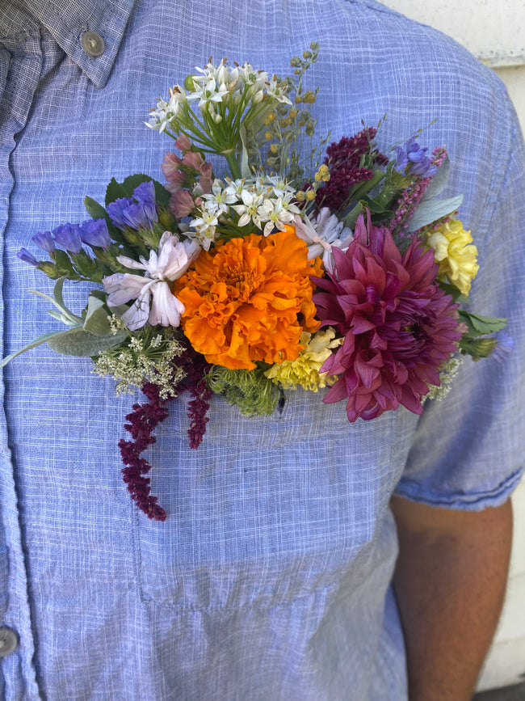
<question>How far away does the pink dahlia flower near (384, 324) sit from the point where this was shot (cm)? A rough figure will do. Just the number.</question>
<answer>26</answer>
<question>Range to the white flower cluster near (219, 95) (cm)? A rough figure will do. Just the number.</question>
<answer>25</answer>
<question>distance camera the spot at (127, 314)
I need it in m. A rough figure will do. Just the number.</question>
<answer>0.25</answer>
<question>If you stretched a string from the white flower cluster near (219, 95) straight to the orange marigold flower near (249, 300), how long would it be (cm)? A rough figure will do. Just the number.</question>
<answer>9</answer>
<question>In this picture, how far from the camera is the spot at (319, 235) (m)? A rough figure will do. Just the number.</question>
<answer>0.27</answer>
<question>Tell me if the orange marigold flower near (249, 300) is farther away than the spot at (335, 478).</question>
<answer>nope</answer>
